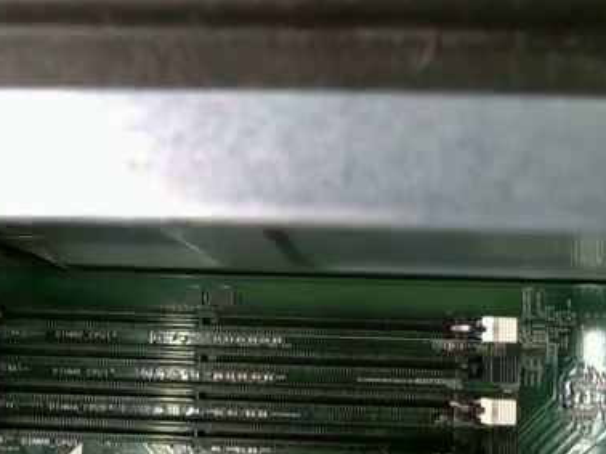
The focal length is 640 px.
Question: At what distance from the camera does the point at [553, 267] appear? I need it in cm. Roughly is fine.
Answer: About 17 centimetres.

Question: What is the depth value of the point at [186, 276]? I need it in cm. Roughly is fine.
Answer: About 18 centimetres.

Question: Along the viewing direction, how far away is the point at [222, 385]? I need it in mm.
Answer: About 176 millimetres.

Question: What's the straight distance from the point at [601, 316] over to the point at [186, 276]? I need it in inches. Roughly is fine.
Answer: About 5 inches.

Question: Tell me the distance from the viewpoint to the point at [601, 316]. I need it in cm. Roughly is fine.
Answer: About 17 centimetres.

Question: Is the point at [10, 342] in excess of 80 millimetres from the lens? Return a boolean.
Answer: True

